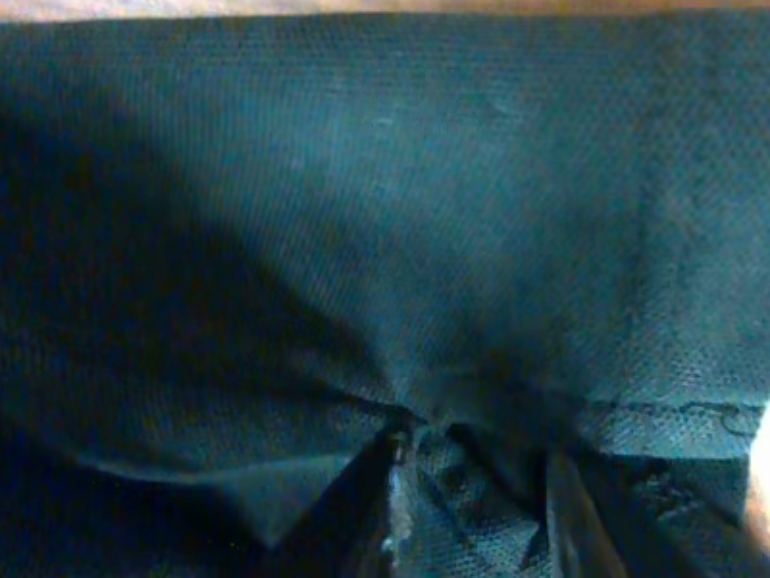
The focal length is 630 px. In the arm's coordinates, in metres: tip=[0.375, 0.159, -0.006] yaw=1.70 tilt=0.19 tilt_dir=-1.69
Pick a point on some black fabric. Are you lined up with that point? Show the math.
Black fabric: at (260, 237)
Going straight down, the gripper lands at: (482, 440)
Offset right in the image: about -0.036 m
Offset up in the image: about 0.030 m
Image right, in the arm's axes = (cos(yaw), sin(yaw)) = (cos(1.70), sin(1.70)) = (-0.129, 0.992)
Image up, in the arm's axes = (-sin(yaw), cos(yaw)) = (-0.992, -0.129)
Move = offset right * image right + offset up * image up = -0.036 * (-0.129, 0.992) + 0.030 * (-0.992, -0.129) = (-0.025, -0.040) m
Target = tip + move = (0.375, 0.159) + (-0.025, -0.040) = (0.350, 0.119) m
Length of the move = sqrt((-0.025)^2 + (-0.040)^2) = 0.047 m
Lined up (within 0.02 m)? 0.047 >= 0.02, so no
